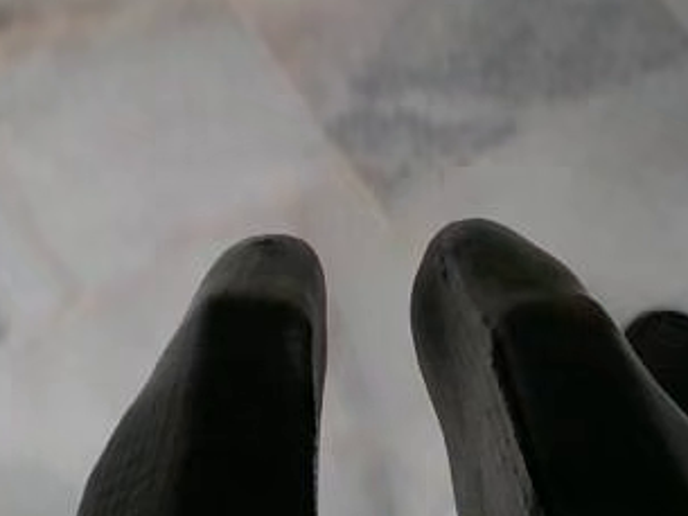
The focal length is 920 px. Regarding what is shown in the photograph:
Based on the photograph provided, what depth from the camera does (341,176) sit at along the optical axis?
703 millimetres

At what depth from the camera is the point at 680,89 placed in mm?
671

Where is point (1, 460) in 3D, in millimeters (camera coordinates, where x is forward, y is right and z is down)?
(742, -279, 165)

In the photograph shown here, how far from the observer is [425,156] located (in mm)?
695

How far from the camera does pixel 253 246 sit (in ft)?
0.313

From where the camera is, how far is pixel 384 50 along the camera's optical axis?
70.0 cm

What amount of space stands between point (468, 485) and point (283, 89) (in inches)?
25.67

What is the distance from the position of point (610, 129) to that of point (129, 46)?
1.251 feet

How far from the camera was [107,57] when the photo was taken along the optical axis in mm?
731

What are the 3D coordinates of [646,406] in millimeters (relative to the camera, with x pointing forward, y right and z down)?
(68, 22, 11)

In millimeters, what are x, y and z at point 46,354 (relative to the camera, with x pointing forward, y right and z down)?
(735, -241, 78)

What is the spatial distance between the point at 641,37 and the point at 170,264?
1.304 feet

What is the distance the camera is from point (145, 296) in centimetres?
72.3

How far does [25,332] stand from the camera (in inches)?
29.08

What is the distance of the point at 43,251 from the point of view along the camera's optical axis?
2.416 feet

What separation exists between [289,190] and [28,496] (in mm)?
326

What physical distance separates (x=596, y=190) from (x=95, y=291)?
0.395 metres

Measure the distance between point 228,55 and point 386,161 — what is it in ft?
0.499
